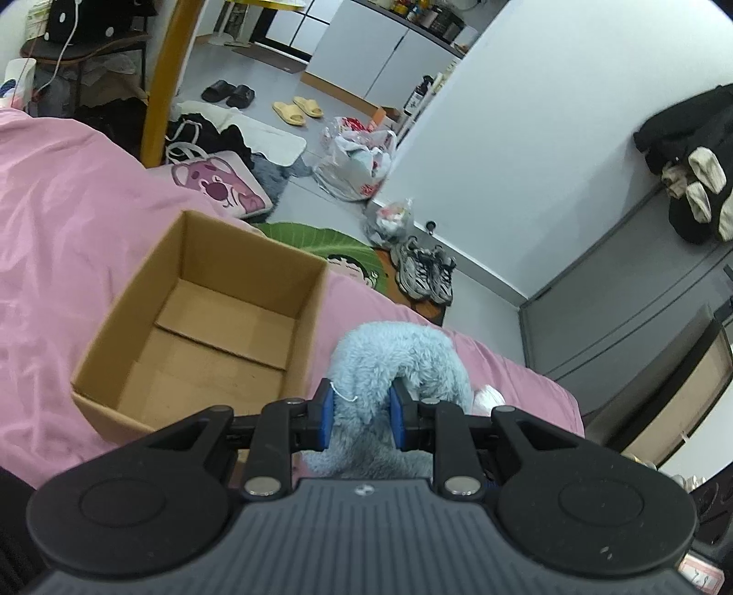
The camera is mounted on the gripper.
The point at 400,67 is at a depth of 1.83 m.
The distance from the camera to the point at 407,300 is 1.19 m.
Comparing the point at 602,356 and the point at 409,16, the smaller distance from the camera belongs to the point at 602,356.
